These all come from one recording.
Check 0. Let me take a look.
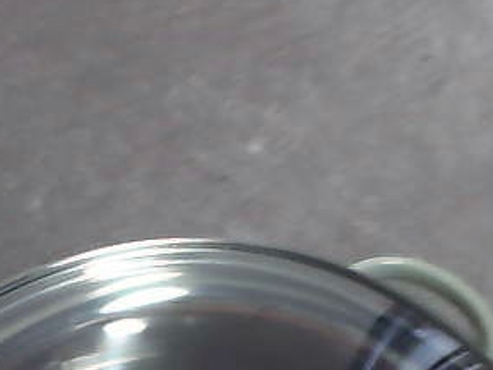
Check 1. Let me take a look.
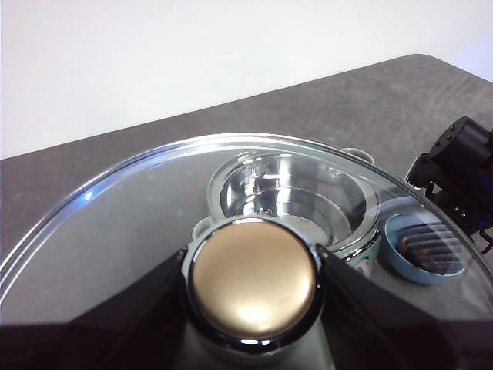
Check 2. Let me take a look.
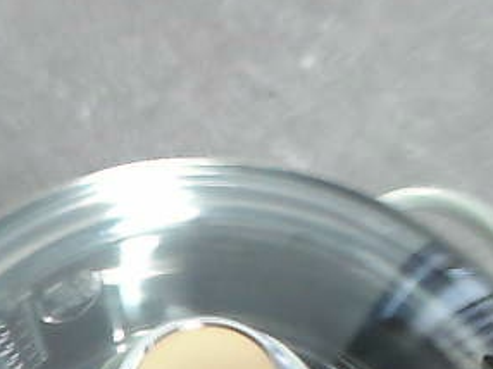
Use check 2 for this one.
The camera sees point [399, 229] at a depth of 29.1 cm.
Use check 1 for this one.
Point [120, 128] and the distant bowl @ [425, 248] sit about 71.3 cm from each other.
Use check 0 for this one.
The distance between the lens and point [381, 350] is 28.6 cm.
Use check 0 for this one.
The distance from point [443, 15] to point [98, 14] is 29.6 cm.
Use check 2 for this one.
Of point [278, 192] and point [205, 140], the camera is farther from point [205, 140].
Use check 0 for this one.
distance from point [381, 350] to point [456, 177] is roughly 27.6 cm
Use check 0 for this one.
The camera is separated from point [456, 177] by 53.6 cm.
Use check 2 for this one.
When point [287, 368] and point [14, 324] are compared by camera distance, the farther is point [14, 324].
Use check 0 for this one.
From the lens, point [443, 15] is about 68.1 cm away.
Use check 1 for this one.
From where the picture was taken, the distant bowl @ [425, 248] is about 47.6 cm away.
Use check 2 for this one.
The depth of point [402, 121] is 50.6 cm.
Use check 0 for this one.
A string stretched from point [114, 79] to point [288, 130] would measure 14.0 cm.
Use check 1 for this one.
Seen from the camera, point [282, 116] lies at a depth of 87.7 cm.
